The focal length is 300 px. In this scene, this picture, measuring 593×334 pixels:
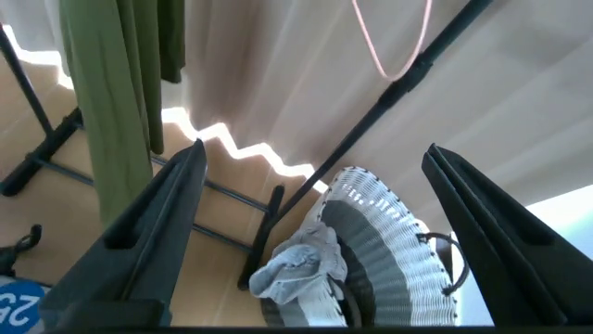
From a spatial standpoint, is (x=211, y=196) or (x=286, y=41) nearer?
(x=286, y=41)

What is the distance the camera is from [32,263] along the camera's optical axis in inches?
29.75

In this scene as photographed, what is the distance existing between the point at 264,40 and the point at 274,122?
0.939 feet

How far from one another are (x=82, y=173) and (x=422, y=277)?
3.267ft

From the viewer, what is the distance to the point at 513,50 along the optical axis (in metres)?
0.62

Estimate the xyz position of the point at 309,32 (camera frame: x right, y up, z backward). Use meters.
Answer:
(0.035, 0.302, -0.671)

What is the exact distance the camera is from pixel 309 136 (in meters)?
0.97

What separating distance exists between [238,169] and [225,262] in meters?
0.32

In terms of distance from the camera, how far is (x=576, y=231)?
842mm

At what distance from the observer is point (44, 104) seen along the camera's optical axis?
904mm

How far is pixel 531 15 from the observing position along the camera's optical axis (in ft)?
1.84

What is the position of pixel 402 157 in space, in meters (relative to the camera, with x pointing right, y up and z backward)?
(0.352, 0.031, -0.972)

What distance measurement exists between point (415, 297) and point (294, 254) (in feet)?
1.35

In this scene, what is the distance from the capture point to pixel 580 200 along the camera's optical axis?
84.5 cm

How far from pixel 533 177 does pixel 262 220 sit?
0.85 metres

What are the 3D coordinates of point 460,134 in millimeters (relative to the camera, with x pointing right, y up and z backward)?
(474, 91, -849)

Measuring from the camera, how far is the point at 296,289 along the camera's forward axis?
611 mm

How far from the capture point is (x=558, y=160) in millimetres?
818

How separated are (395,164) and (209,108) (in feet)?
2.11

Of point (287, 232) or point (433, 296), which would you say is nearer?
point (433, 296)
